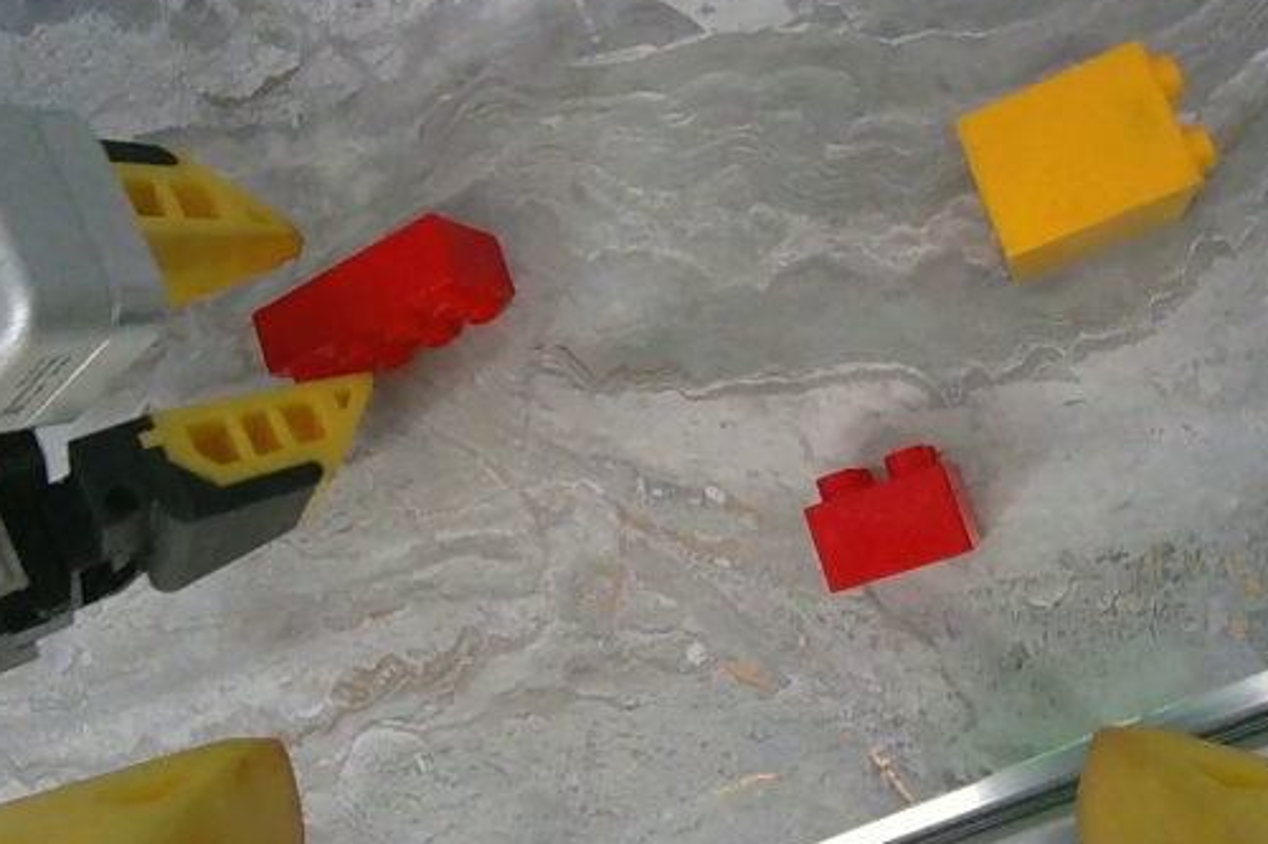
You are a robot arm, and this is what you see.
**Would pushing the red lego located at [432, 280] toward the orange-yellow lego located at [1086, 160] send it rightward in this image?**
yes

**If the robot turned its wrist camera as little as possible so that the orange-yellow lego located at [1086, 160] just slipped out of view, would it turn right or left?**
left

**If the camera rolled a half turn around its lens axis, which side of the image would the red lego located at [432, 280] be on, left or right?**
right

